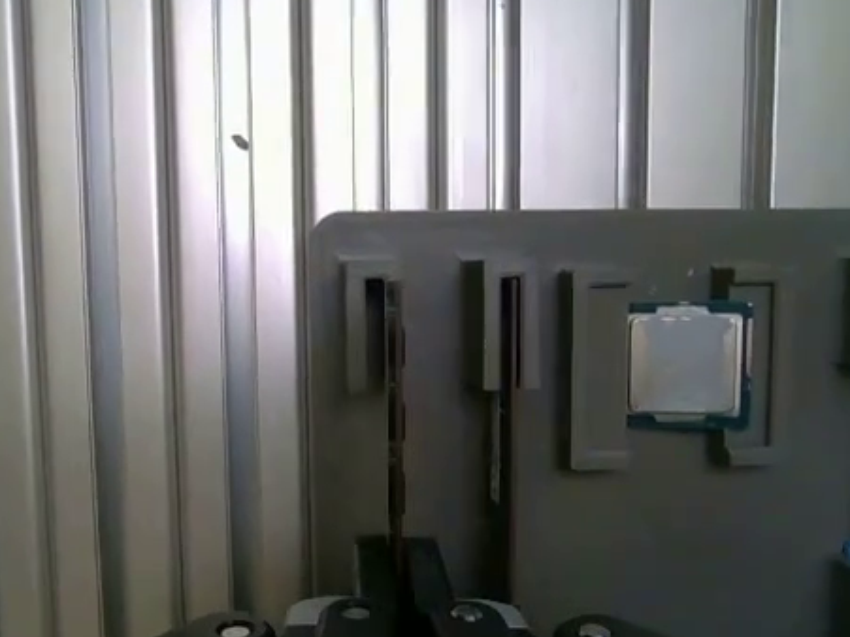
[request] Of the two sideways gaps around the grey holder plate at [705, 538], is the gap to the left border the larger one?
[A] no [B] yes
[reply] B
[request] If this image were displayed normally, would the square silver processor chip at [685, 347] show up on the left or right half?
[A] right [B] left
[reply] A
